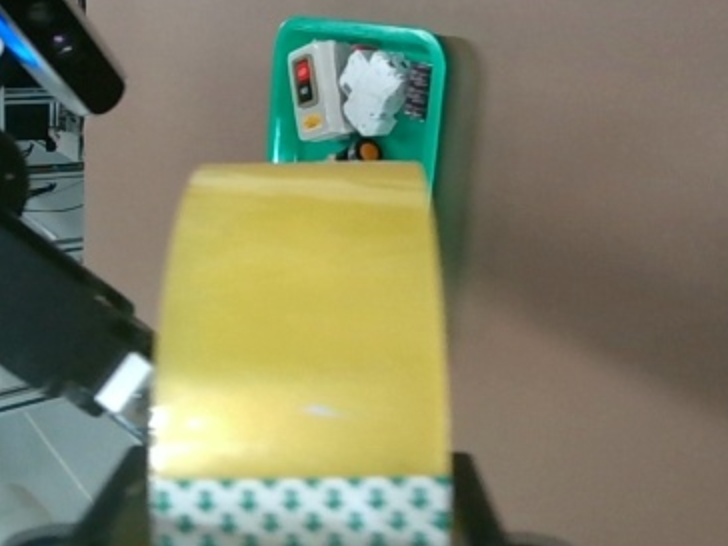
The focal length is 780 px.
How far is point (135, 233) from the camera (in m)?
1.283
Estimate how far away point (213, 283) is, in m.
0.138
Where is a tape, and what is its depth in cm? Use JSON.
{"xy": [299, 455], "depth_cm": 12.7}
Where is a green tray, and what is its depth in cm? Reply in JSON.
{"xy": [415, 139], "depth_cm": 77.0}
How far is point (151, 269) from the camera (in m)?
1.250
